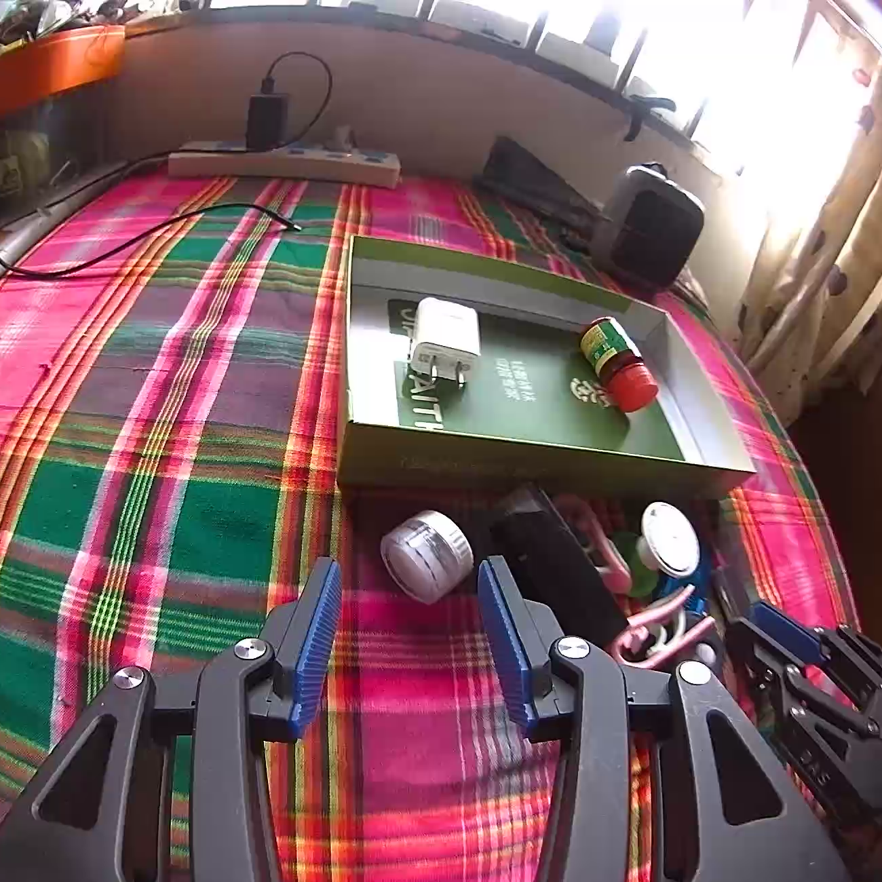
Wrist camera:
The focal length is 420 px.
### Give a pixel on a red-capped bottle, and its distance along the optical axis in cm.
(618, 363), 21.7 cm

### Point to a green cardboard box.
(543, 465)

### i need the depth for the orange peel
I don't see any orange peel in this image.

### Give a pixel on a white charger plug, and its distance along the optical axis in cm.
(445, 336), 19.5 cm

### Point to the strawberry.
I can't spot any strawberry.

